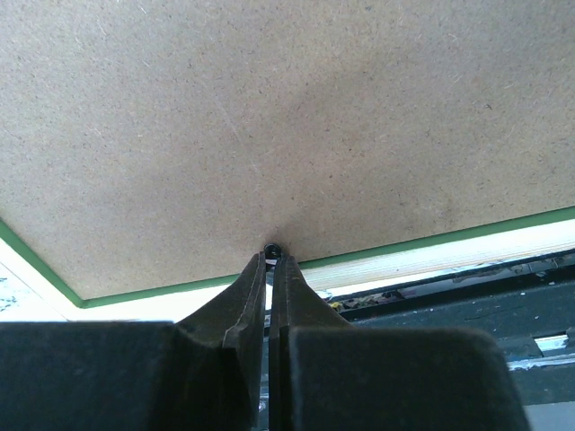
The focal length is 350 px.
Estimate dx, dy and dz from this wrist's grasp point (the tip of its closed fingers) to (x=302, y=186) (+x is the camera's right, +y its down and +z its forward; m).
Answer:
(0.012, -0.033, 0.000)

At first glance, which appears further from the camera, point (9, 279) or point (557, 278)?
point (9, 279)

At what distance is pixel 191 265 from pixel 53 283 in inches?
3.39

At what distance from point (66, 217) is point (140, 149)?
62 mm

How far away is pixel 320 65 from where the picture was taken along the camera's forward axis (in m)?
0.118

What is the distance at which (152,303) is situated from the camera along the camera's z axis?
0.668 ft

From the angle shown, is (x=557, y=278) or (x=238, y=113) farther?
(x=557, y=278)

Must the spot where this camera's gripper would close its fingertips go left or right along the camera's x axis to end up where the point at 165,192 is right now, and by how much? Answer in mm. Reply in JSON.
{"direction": "left", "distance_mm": 49}

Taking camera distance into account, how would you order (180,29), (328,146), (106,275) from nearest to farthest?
(180,29) < (328,146) < (106,275)

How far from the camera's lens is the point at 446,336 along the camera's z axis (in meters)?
0.033

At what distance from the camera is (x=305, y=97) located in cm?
12.5

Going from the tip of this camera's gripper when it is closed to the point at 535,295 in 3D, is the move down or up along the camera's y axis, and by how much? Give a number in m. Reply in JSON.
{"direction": "down", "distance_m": 0.021}

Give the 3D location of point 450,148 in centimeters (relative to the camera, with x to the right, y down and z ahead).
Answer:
(6.1, -2.7, 13.3)

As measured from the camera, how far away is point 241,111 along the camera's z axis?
0.131 m

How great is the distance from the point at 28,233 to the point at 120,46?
0.120m

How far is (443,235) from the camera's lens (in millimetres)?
162

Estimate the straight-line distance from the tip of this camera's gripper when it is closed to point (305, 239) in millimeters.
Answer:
26

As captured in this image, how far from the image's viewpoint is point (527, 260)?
0.170m

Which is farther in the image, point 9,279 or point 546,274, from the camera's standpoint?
point 9,279

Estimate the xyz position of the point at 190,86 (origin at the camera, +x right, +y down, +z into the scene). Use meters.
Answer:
(-0.036, -0.048, 0.126)

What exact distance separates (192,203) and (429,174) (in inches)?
4.05

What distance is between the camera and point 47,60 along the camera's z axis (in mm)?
124

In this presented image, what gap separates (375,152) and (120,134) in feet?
0.333

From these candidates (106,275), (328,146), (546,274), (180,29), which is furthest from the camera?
(106,275)

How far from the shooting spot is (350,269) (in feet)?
0.583

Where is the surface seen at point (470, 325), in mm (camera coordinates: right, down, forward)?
(104, 61, 201)

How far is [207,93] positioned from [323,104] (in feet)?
0.138
